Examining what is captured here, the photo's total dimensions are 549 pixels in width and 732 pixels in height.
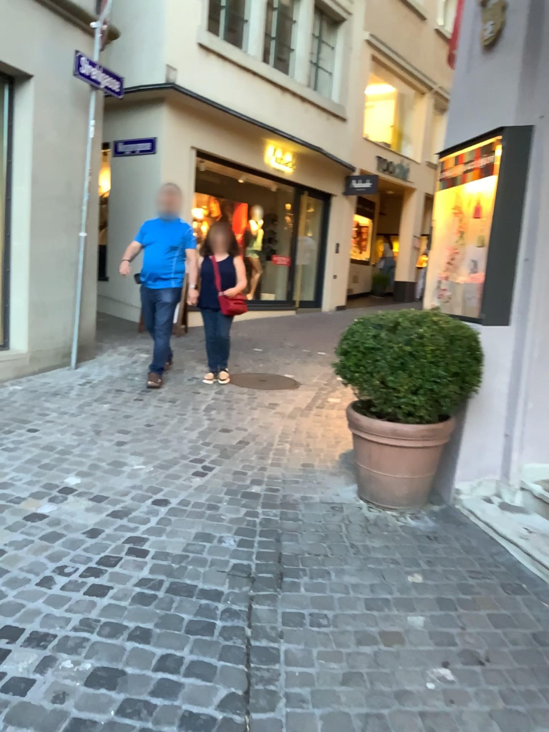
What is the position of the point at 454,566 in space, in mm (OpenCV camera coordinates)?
(767, 881, 2596)

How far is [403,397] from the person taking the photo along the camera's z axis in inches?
113

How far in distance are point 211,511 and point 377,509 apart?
84 centimetres

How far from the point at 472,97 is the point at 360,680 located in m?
2.87

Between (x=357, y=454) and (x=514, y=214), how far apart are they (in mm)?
1424

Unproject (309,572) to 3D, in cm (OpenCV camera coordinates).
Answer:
(14, 86, 247)

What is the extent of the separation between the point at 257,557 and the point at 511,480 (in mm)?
1439

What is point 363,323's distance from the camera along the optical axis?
3.16 meters

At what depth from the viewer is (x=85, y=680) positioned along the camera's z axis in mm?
1765

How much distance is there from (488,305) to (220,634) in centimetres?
212

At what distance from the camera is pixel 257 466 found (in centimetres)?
363

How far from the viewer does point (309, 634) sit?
2066mm

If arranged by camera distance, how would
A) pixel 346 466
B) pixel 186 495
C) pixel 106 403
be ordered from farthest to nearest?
pixel 106 403 > pixel 346 466 > pixel 186 495

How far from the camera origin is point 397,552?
8.83ft

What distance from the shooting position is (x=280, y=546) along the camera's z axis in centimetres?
267

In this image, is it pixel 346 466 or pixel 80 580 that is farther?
pixel 346 466

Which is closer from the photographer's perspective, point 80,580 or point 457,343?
point 80,580

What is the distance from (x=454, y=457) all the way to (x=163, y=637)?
1.84 meters

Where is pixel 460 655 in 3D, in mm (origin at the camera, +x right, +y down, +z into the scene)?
(614, 975, 2014)

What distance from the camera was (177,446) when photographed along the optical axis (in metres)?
3.89

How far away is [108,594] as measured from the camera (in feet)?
7.20

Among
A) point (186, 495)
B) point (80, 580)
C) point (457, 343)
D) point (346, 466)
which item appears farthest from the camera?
point (346, 466)
